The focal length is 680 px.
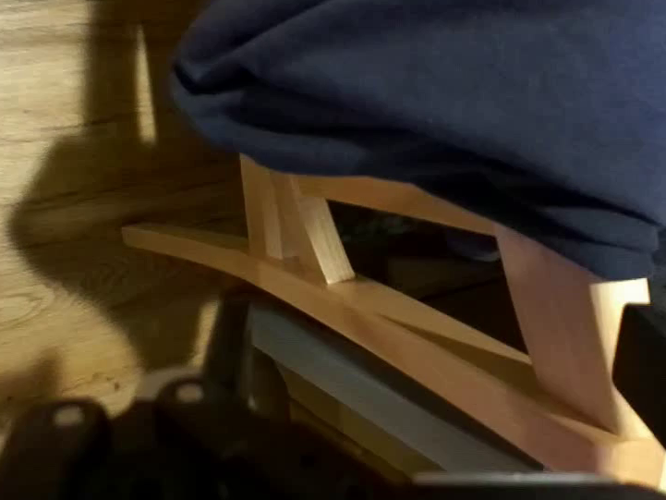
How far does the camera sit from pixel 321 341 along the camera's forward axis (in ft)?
2.734

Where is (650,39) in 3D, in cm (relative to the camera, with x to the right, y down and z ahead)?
(10.7, -7.1, 23.4)

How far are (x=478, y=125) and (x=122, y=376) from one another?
95.3 centimetres

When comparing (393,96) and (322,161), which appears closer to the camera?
(393,96)

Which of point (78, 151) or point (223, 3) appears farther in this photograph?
point (78, 151)

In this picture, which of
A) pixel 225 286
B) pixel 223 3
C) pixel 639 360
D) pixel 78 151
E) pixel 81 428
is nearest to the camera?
pixel 81 428

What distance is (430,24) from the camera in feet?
0.807

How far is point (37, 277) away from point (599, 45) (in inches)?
36.37

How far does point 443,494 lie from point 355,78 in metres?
0.192

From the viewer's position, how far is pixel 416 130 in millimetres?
252

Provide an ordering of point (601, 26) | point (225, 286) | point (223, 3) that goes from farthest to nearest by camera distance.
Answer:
point (225, 286)
point (223, 3)
point (601, 26)

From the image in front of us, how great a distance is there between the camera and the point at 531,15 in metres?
0.236

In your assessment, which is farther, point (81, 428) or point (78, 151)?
point (78, 151)

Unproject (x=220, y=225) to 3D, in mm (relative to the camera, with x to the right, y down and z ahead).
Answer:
(-190, -41, 1129)

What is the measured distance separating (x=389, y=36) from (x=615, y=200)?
10.0 cm

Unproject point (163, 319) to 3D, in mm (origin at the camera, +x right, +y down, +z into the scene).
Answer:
(-279, 113, 1098)

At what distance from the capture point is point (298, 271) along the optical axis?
0.601 metres

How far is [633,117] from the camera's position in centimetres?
23.6

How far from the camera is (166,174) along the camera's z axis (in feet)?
3.497

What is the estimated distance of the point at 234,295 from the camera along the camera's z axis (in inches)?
44.16

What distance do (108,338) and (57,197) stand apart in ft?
0.768

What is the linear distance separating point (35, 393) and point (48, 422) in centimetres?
100.7

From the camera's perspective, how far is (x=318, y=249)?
21.85 inches
